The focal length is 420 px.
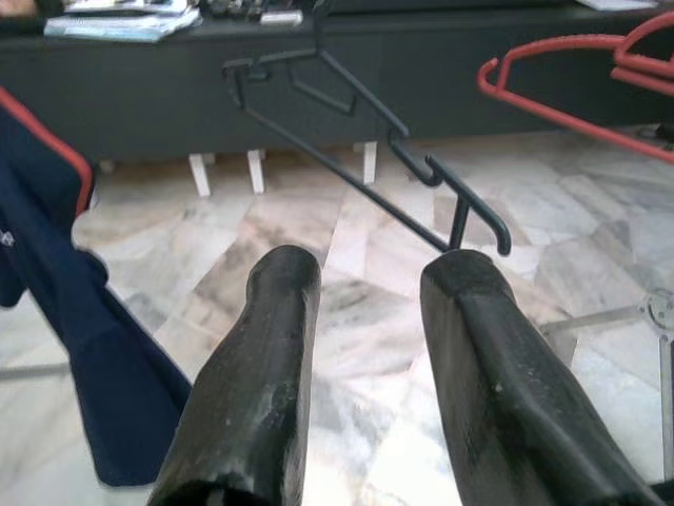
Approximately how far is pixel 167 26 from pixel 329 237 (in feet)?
2.073

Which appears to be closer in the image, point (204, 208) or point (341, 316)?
point (341, 316)

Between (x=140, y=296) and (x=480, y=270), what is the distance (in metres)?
1.056

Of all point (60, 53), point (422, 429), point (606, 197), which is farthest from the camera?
point (606, 197)

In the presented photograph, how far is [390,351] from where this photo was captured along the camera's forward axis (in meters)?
0.901

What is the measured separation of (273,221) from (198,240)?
0.702 ft

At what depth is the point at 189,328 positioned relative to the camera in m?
0.939

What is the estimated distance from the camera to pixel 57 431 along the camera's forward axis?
78.2 cm

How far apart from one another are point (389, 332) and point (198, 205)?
0.723m

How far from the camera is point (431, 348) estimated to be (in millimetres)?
103

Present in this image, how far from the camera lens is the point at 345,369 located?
2.853ft

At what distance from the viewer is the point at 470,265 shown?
92 millimetres

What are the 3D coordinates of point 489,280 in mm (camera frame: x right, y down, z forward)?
(30, 5, 85)

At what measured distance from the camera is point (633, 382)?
862 mm

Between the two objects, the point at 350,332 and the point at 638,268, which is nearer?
the point at 350,332

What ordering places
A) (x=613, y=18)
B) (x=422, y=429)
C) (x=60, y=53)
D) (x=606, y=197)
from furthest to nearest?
(x=606, y=197) > (x=613, y=18) > (x=60, y=53) > (x=422, y=429)

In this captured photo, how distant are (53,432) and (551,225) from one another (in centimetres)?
130.6

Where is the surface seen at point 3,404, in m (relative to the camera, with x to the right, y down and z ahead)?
(-0.668, 0.290, 0.828)

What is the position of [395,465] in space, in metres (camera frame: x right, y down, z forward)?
(0.095, 0.359, 0.728)

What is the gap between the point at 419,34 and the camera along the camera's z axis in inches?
39.83

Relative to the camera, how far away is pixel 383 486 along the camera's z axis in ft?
2.301

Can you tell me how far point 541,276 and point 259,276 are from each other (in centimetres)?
111.9

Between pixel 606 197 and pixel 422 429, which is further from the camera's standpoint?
pixel 606 197
